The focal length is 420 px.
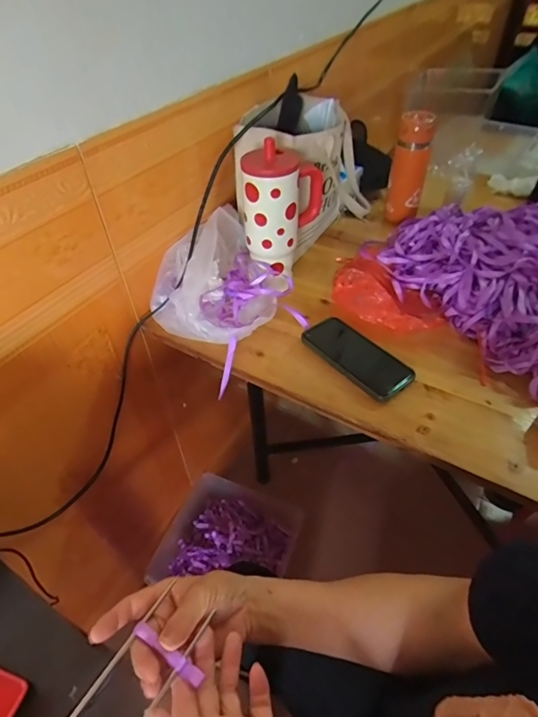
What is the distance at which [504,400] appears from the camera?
56.0 cm

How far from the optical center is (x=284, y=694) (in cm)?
53.0

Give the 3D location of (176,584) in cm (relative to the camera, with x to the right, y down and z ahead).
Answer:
(-9.0, 22.1, 40.7)

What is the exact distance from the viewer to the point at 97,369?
2.177 ft

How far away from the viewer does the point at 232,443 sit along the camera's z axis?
1.249 metres

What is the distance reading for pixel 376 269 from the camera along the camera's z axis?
28.45 inches

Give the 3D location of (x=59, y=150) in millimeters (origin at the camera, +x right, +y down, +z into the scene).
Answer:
(-247, -246, 493)

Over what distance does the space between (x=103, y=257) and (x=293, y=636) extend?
1.737ft

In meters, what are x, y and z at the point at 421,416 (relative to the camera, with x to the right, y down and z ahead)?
(0.201, 0.077, 0.550)

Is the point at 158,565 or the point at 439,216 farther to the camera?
the point at 158,565

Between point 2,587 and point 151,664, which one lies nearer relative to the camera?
point 151,664

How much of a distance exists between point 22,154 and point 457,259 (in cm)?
61.8

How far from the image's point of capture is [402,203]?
86.1 centimetres

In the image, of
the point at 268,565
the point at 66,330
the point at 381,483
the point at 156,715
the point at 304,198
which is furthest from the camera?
the point at 381,483

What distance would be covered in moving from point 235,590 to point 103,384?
409 millimetres

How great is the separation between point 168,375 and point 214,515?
0.512 metres

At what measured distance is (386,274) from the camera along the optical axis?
71.9 cm

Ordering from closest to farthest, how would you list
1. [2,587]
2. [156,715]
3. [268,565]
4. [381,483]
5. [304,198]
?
[156,715]
[2,587]
[304,198]
[268,565]
[381,483]

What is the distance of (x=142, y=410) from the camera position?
32.10 inches

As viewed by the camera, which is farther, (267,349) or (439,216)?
(439,216)

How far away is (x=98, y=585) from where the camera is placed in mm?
950

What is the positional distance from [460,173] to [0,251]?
0.849 meters

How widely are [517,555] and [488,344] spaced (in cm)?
29.3
